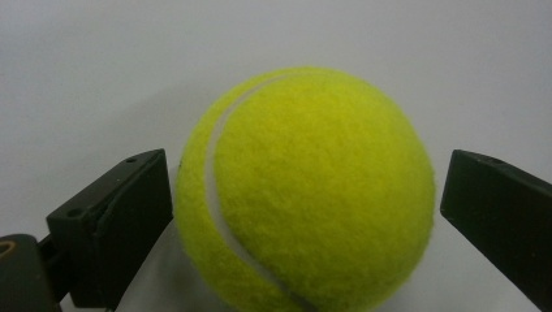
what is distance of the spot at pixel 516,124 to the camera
About 6.1 inches
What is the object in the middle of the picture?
A tennis ball.
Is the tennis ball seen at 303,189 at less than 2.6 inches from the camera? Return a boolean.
True
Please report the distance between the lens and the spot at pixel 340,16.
About 5.8 inches
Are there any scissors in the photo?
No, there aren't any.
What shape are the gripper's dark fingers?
They are blocky, with flat faces and straight edges.
